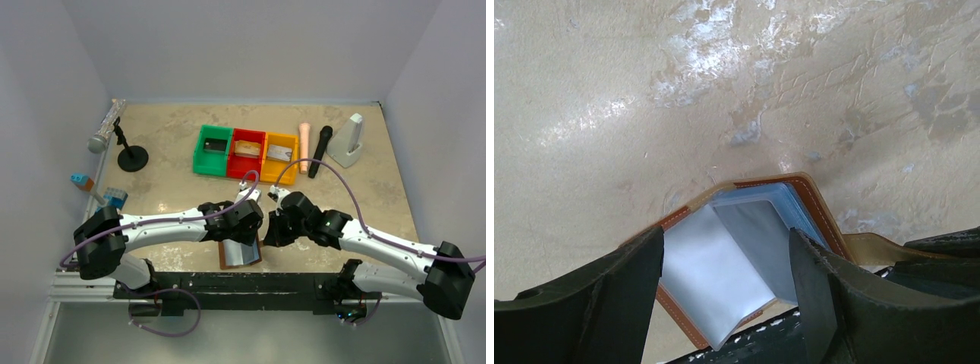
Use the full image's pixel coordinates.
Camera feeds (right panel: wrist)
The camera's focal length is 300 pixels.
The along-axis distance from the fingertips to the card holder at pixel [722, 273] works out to 0.011 meters.
